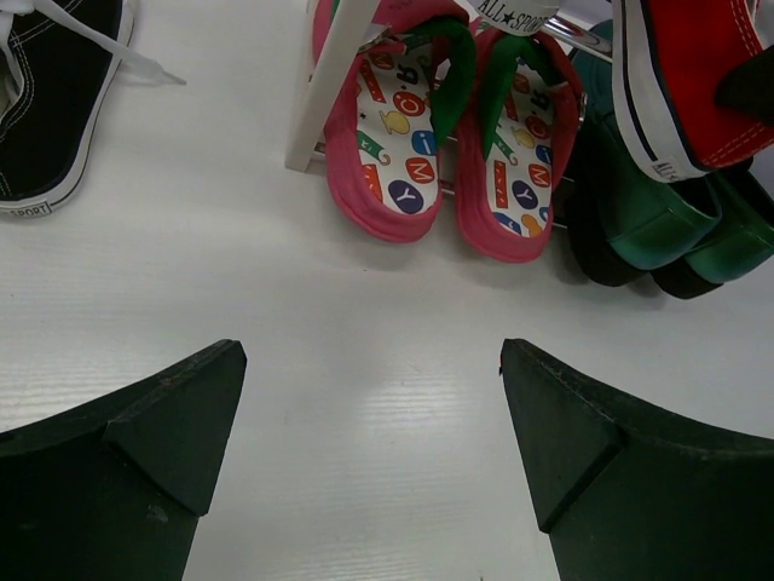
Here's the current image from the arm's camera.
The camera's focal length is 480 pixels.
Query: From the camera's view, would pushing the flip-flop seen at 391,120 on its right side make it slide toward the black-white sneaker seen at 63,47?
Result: Yes
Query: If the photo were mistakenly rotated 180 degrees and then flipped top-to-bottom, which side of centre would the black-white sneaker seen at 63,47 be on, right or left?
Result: Right
